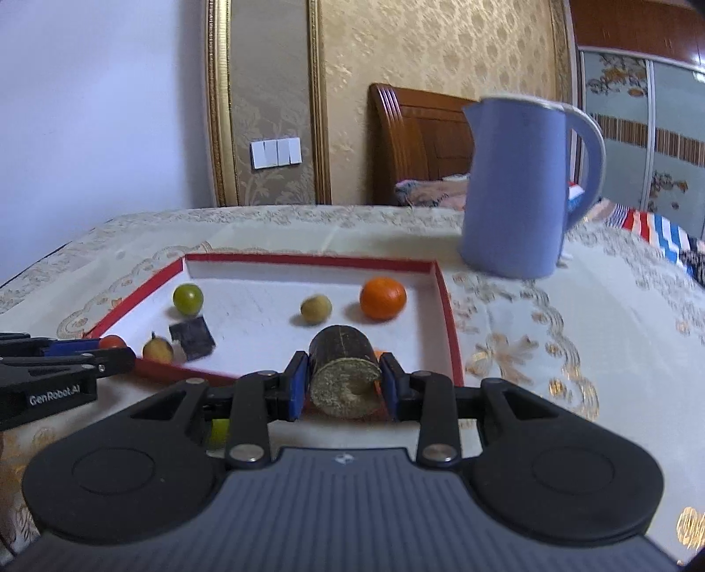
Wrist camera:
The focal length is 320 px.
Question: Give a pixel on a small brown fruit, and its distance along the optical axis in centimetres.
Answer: (157, 349), 25 centimeters

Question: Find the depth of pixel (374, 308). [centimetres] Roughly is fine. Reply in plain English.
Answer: Maybe 31 centimeters.

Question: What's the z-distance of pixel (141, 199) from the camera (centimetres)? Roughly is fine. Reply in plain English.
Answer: It's 92 centimeters away.

